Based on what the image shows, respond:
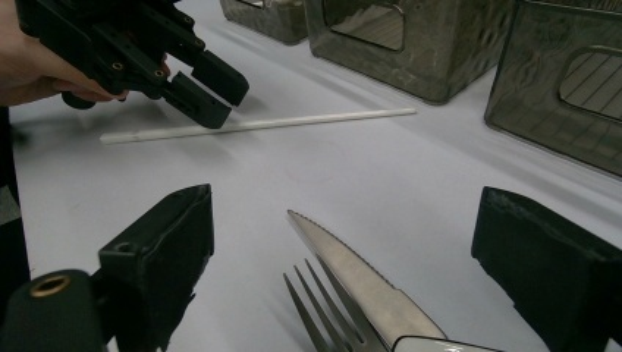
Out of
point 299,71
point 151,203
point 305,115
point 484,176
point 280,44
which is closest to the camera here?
point 484,176

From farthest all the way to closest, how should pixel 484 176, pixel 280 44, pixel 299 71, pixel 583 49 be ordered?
1. pixel 280 44
2. pixel 299 71
3. pixel 484 176
4. pixel 583 49

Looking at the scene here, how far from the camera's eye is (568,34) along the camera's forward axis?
0.15m

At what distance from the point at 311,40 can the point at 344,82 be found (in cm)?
6.4

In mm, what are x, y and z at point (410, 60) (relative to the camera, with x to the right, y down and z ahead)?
(69, -81, 222)

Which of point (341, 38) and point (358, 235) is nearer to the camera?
point (358, 235)

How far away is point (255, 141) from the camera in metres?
0.23

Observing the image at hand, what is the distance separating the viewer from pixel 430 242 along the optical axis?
0.509 ft

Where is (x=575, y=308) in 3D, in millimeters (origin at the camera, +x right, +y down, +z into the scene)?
(51, 26, 62)

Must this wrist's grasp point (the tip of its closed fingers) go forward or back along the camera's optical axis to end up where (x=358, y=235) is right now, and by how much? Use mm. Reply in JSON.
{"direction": "forward", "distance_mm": 52}

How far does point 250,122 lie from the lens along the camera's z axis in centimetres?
24.7

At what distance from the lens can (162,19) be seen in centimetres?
21.9

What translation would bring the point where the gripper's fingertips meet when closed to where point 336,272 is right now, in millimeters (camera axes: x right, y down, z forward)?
(3, 39, 39)

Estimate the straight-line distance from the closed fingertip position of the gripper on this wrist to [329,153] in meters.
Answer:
0.10

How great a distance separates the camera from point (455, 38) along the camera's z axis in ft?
0.64

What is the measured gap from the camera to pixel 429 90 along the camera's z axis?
0.735 feet

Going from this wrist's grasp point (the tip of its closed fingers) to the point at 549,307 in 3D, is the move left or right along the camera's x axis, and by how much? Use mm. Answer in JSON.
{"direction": "right", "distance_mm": 42}

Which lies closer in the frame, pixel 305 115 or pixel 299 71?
pixel 305 115

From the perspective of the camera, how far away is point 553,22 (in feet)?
0.49

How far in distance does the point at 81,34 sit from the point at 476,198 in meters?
0.24

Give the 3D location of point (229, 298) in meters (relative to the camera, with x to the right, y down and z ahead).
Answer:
(-0.038, 0.058, 0.151)

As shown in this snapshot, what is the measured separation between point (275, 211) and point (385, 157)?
7.6 centimetres

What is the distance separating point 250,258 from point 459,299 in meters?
0.10

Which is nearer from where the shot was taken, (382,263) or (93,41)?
(382,263)

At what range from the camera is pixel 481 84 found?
0.24 meters

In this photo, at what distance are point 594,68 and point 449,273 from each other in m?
0.21

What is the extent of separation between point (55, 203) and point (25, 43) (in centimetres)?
10.3
